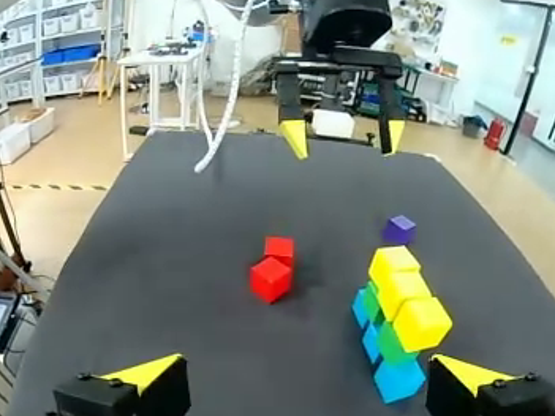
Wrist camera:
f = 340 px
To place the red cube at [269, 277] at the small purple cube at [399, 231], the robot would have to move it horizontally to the right in the image.
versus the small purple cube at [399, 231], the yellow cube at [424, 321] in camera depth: closer
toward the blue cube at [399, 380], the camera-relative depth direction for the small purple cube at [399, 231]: closer
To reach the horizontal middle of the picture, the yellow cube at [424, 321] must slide left.
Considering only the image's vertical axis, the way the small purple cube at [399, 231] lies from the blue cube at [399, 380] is up.
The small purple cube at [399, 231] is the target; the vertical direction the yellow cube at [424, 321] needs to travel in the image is up.
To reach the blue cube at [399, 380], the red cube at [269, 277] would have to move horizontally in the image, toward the right.
